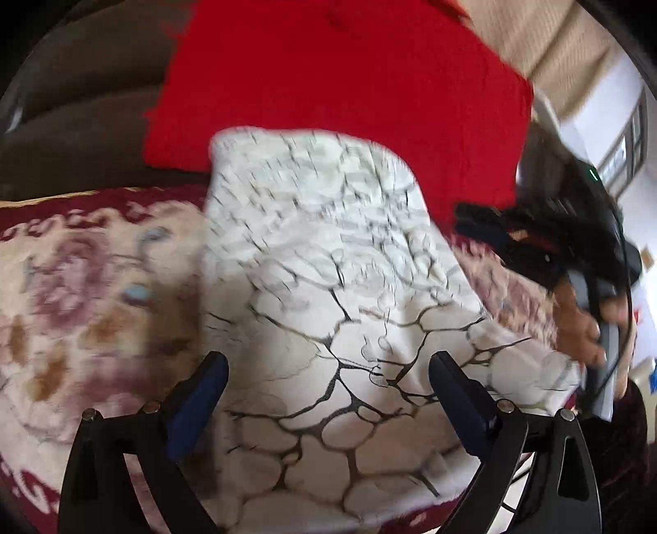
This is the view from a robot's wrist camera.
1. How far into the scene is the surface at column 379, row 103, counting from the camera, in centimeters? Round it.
~33 centimeters
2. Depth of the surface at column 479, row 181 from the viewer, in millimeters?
~451 millimeters
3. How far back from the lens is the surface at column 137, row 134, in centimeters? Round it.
~22 centimeters
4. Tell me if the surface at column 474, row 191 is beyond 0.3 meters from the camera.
yes
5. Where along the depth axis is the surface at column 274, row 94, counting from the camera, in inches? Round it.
~11 inches
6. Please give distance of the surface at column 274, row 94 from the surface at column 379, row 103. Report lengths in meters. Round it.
~0.17 meters
